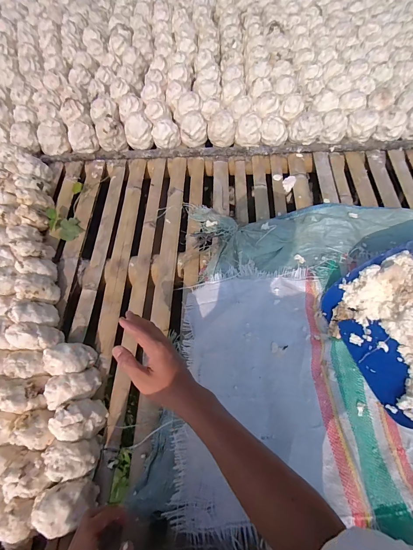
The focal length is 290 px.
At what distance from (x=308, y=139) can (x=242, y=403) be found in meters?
0.758

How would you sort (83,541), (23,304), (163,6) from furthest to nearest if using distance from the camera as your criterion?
1. (163,6)
2. (23,304)
3. (83,541)

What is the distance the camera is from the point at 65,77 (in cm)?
95.7

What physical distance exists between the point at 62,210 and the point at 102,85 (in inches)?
17.95

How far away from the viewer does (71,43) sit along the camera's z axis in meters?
1.043

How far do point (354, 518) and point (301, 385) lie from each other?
20.0cm

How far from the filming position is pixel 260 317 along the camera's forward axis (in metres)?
0.634

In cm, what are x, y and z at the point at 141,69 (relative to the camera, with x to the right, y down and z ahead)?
(-22.9, -71.9, 102.5)

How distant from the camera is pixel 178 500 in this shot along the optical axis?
46.1 centimetres

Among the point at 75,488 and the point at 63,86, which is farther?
the point at 63,86

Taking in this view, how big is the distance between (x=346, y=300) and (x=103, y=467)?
57.0 cm

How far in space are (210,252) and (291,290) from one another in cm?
21.4

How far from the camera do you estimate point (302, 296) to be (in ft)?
2.173

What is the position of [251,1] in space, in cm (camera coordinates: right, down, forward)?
(18.0, -108.8, 116.7)

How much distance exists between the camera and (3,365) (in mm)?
532

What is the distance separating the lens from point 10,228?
70.1cm

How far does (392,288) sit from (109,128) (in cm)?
84.2

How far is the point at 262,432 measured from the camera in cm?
53.2

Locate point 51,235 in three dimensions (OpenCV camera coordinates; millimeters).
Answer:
(-402, -103, 761)

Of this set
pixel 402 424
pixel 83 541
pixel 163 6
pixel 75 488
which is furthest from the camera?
pixel 163 6

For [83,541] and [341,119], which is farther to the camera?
[341,119]

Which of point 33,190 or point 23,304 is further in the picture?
point 33,190

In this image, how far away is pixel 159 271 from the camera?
2.344ft
